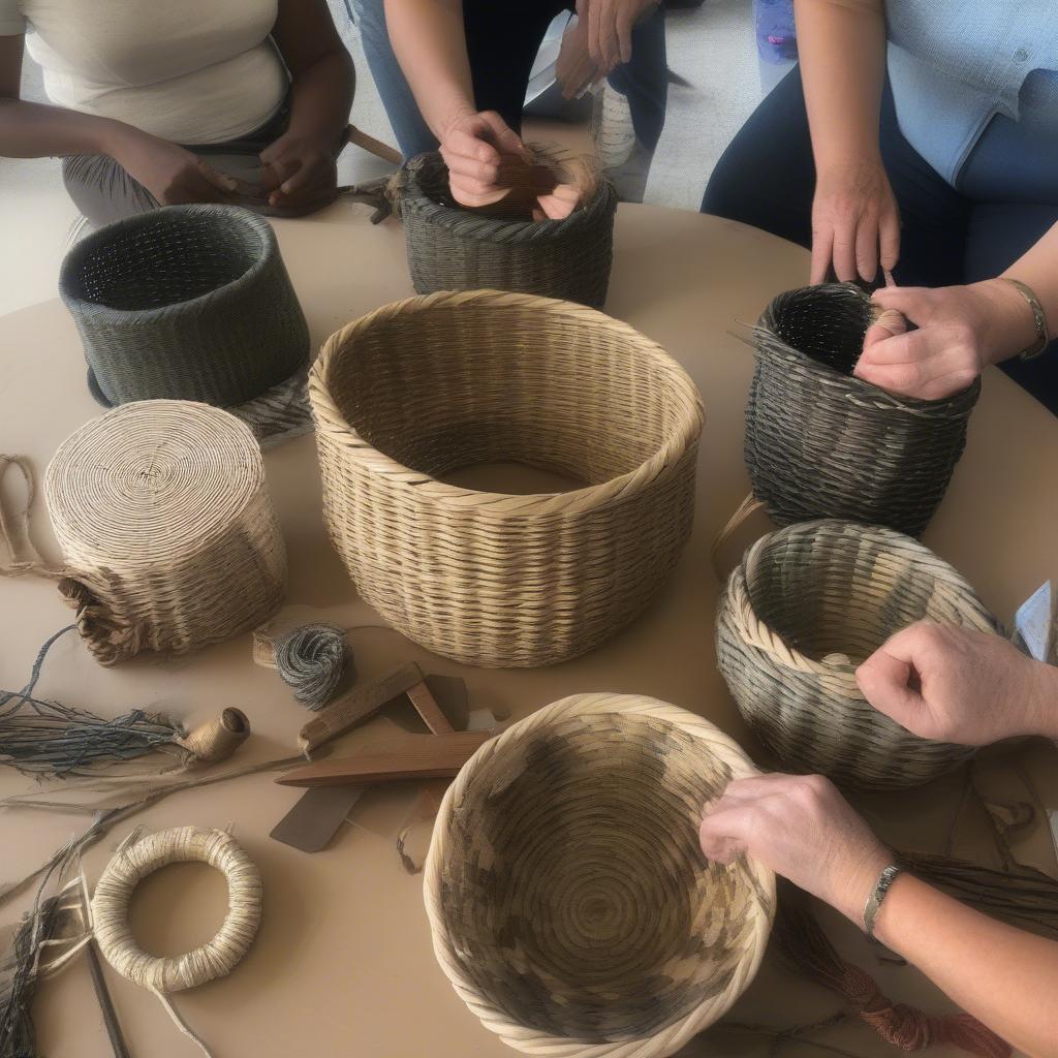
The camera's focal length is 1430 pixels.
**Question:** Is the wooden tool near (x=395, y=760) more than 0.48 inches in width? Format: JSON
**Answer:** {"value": true}

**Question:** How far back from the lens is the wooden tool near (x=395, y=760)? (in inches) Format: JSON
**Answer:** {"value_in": 39.9}

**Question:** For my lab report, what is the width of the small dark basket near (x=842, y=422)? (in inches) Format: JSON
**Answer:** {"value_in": 7.4}

